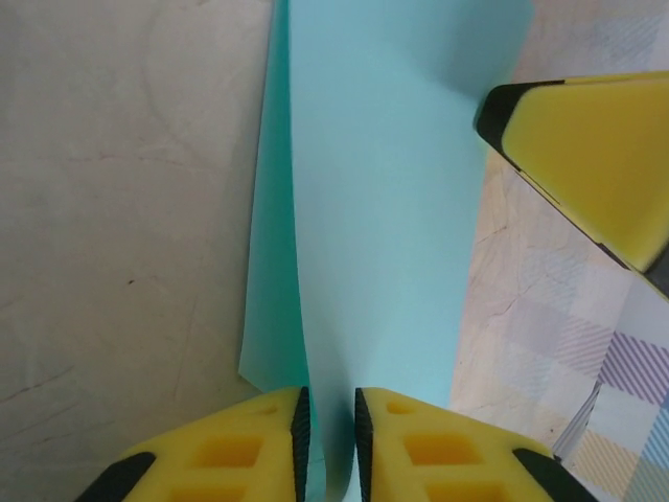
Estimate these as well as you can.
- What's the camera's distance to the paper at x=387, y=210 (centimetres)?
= 10.7
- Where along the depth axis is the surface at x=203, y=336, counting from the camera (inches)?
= 3.2
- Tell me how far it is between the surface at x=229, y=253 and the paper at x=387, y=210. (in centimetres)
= 4.6
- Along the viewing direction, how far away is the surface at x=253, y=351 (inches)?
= 3.5
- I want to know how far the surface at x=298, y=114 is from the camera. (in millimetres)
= 79
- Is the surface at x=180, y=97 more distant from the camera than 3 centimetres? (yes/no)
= Yes.
